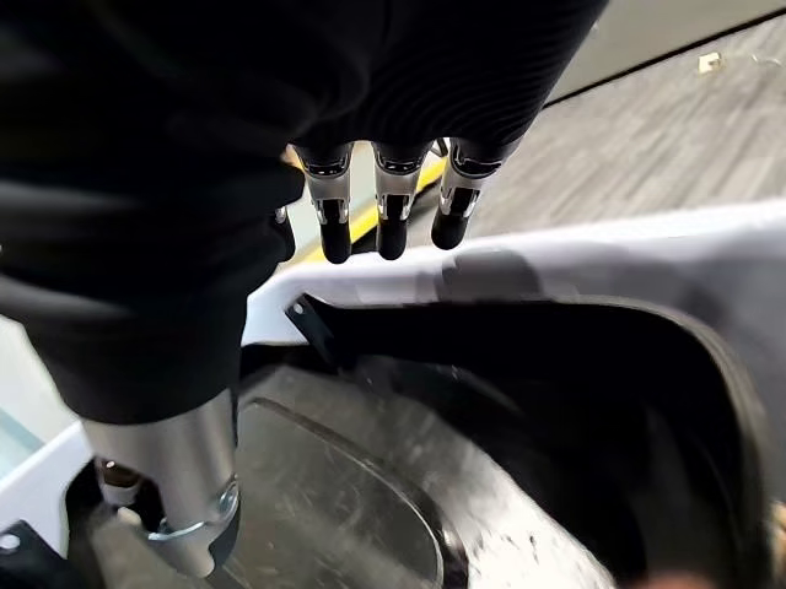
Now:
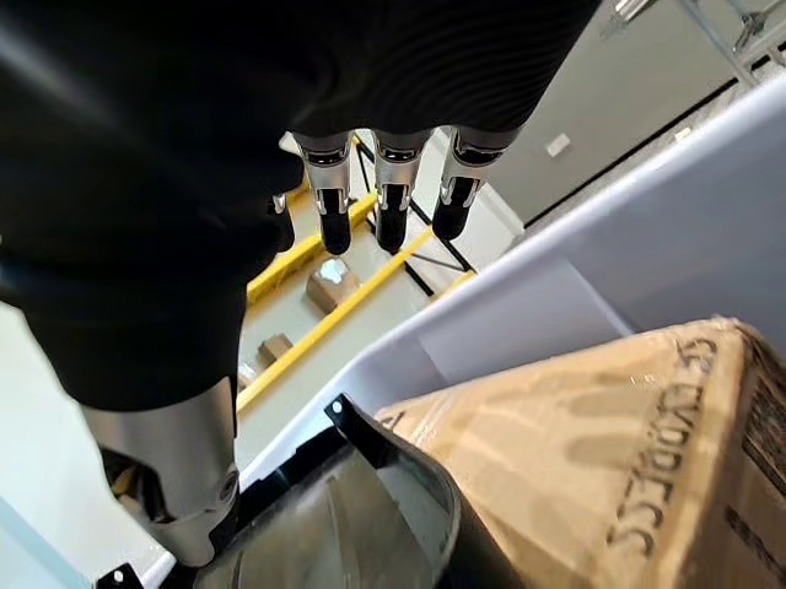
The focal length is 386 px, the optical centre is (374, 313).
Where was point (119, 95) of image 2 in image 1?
on the gripper
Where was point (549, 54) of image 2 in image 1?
on the gripper
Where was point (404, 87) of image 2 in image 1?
on the gripper
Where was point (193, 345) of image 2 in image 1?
on the gripper
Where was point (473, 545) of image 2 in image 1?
on the gripper
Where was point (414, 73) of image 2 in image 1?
on the gripper
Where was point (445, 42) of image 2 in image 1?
on the gripper
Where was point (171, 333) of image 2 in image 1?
on the gripper
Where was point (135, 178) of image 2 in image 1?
on the gripper
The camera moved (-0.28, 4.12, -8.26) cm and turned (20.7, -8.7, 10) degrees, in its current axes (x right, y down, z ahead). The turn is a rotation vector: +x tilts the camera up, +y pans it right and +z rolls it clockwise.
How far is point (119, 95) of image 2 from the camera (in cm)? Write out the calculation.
In image 1: it moves with the camera, so can't triangulate
Depth by eye ≈ 4.3 cm
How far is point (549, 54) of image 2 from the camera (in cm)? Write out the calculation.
In image 1: it moves with the camera, so can't triangulate
Depth by eye ≈ 6.6 cm
